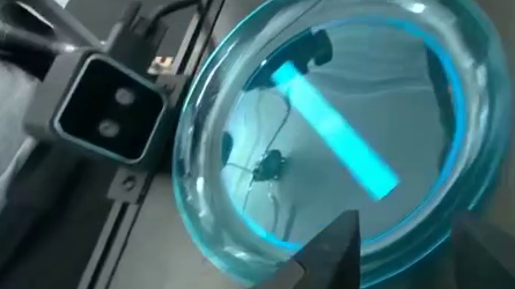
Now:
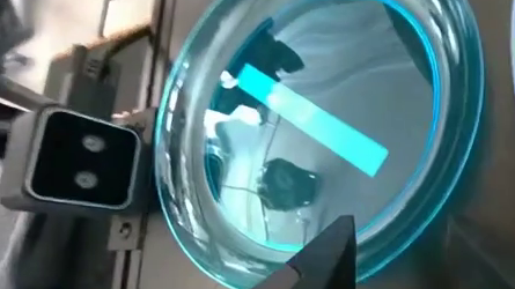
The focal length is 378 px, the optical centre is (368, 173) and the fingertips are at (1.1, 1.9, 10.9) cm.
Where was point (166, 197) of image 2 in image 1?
[180, 168]
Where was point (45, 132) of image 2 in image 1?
[84, 74]
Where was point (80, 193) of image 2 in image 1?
[99, 139]
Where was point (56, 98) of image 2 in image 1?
[100, 44]
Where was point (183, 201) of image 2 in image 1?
[195, 177]
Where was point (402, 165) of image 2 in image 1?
[408, 197]
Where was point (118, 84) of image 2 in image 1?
[159, 45]
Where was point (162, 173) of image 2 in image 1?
[181, 145]
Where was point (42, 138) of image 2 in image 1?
[80, 79]
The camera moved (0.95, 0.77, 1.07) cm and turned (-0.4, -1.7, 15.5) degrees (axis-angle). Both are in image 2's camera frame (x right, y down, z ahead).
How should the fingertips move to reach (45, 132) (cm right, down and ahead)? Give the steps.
In image 1: (84, 74)
Lens distortion: small
Without the rotation = (84, 74) rotated by (0.4, 1.7, -15.5) degrees = (85, 150)
Disparity in x = 85 - 45 = 40 px
Pixels from centre = 85 - 368 = -283 px
Depth = (focal length · move right - pixels from centre · move ahead) / disparity = (378 · 0.95 - (-283) · 1.07) / 40 = (359.1 - (-302.81)) / 40 = 661.91 / 40 = 16.5 cm
Right of the camera ≈ -14.3 cm
Down from the camera ≈ -1.9 cm
Offset = (right, down, depth) - fingertips = (-14.3, -1.9, 16.5) - (1.1, 1.9, 10.9) = (-15.4, -3.8, 5.6) cm
Between the fingers? no
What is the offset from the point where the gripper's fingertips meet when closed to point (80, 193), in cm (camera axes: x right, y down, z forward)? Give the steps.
In image 1: (99, 139)
Lens distortion: small
Without the rotation = (99, 139) rotated by (0.4, 1.7, -15.5) degrees = (116, 207)
Disparity in x = 116 - 80 = 36 px
Pixels from centre = 116 - 368 = -252 px
Depth = (focal length · move right - pixels from centre · move ahead) / disparity = (378 · 0.95 - (-252) · 1.07) / 36 = (359.1 - (-269.64)) / 36 = 628.74 / 36 = 17.5 cm
Right of the camera ≈ -13.5 cm
Down from the camera ≈ 0.9 cm
Offset = (right, down, depth) - fingertips = (-13.5, 0.9, 17.5) - (1.1, 1.9, 10.9) = (-14.6, -1.0, 6.6) cm
Between the fingers? no
